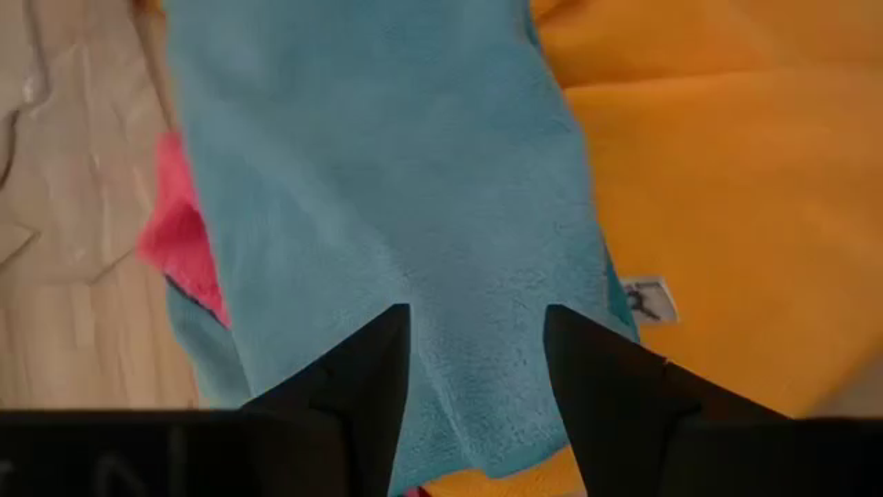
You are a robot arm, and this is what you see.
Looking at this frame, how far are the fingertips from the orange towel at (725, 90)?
Measured from the fingertips, the orange towel at (725, 90) is 15.2 cm away.
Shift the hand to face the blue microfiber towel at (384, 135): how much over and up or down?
Lining the jaws up with the blue microfiber towel at (384, 135) requires a translation of 3.5 cm left and 3.8 cm up.
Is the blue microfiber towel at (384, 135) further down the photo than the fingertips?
No.
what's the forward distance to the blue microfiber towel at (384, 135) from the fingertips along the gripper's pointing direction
Looking down the gripper's axis, the fingertips are behind the blue microfiber towel at (384, 135) by 9.1 cm.
